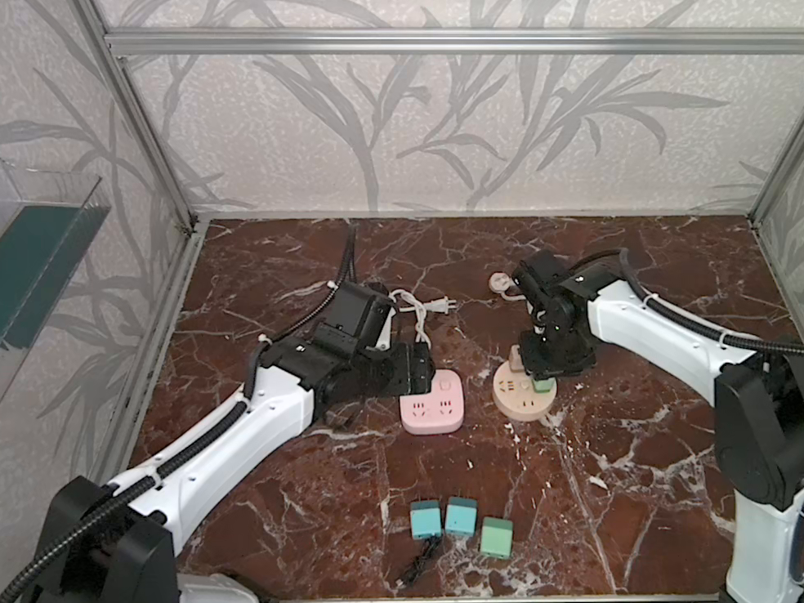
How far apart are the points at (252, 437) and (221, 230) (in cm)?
80.1
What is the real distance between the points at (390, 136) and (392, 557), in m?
0.72
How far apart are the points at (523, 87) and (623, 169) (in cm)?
29.3
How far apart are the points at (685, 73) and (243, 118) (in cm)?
79.2
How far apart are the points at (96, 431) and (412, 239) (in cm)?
63.5
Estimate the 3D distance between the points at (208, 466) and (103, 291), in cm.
66.6
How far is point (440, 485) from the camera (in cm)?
88.6
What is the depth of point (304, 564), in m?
0.82
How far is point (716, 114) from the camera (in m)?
1.11
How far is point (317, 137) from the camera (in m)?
1.14
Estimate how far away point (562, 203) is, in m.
1.27
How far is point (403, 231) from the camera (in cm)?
122.2
